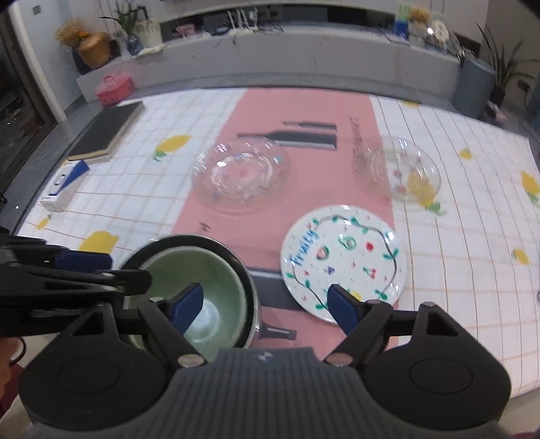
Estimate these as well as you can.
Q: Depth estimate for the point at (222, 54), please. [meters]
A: 1.366 meters
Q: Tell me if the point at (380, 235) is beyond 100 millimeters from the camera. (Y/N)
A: Y
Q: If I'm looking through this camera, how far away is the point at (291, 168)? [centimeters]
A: 37.0 centimeters
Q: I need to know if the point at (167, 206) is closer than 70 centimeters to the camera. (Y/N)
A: Y
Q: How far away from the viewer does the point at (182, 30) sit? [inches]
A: 55.6 inches
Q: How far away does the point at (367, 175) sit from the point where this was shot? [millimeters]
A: 349 millimeters
